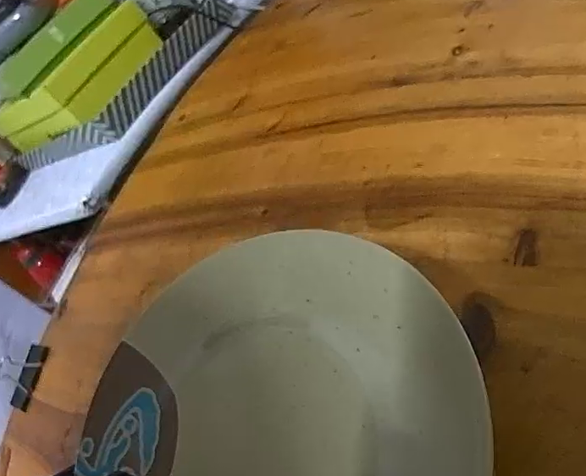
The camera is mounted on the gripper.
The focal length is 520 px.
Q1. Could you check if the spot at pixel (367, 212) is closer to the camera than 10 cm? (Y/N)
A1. N

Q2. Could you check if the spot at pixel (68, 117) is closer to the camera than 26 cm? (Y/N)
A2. N

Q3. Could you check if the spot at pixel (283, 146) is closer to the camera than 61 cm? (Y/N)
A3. Y

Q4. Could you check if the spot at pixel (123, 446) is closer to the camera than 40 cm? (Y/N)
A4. Y

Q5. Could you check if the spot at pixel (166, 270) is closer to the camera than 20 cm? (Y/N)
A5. N

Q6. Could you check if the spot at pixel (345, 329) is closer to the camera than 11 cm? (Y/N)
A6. N

